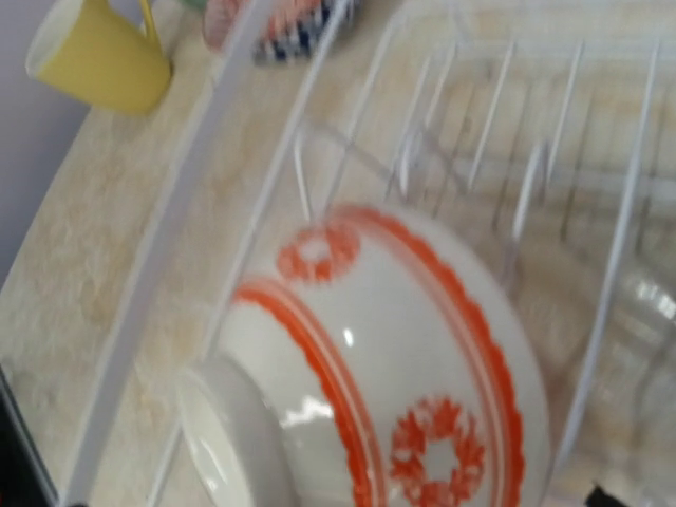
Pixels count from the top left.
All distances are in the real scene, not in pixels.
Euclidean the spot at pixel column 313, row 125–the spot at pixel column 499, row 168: 123 millimeters
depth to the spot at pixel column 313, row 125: 313 millimeters
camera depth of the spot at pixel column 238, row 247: 316 millimeters
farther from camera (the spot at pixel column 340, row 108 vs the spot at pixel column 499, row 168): The spot at pixel column 340, row 108
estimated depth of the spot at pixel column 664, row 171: 189 millimeters
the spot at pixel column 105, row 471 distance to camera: 328 millimeters
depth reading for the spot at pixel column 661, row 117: 196 millimeters
